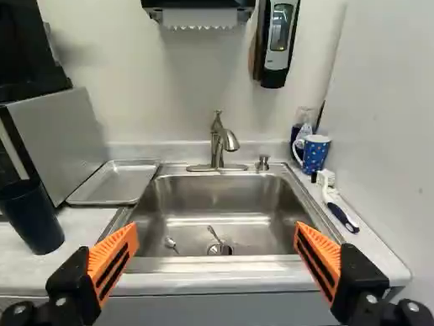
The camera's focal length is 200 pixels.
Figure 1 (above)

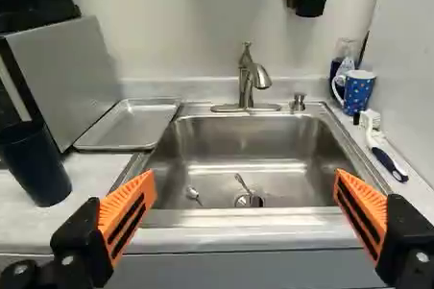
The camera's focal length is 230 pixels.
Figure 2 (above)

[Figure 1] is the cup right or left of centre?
left
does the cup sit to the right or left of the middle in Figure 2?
left
